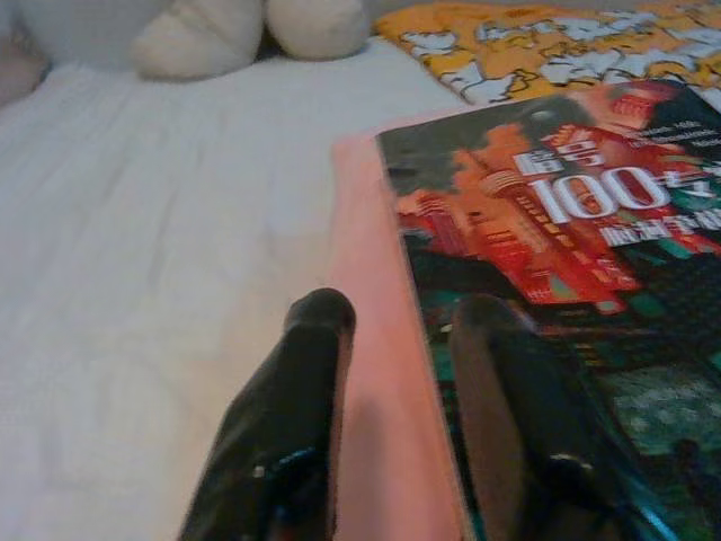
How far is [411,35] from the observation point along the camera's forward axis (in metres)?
0.935

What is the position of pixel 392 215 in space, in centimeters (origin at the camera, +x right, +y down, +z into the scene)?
(1.1, -2.0, 17.0)

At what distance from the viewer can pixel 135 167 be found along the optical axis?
1.750 feet

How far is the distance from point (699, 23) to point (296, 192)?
920 millimetres

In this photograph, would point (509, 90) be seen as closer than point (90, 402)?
No

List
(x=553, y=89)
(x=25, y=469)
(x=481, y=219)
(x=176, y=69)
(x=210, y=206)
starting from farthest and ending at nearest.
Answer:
(x=176, y=69) > (x=553, y=89) > (x=210, y=206) > (x=25, y=469) > (x=481, y=219)

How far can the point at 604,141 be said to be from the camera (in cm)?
18.3

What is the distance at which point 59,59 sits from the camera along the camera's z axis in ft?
3.108

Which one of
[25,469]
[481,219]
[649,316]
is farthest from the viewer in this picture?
[25,469]

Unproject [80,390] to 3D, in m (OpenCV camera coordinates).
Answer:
(-0.169, 0.072, 0.274)

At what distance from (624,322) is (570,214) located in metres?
0.046

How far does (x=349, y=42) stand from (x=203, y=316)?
721mm

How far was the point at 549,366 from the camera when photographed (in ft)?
0.234

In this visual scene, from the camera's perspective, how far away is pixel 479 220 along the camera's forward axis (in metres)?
0.165

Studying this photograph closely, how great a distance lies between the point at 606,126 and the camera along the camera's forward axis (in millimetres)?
188

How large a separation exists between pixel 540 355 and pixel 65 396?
29.0 cm

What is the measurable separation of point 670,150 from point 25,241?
488 mm

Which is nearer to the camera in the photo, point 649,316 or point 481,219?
point 649,316

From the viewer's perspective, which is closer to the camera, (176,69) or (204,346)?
(204,346)

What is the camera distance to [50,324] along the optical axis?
0.322 metres

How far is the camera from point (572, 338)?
0.424 ft

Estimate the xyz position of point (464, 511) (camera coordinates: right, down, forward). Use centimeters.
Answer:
(2.1, 5.0, 9.6)

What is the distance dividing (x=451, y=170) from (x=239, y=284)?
0.710 ft
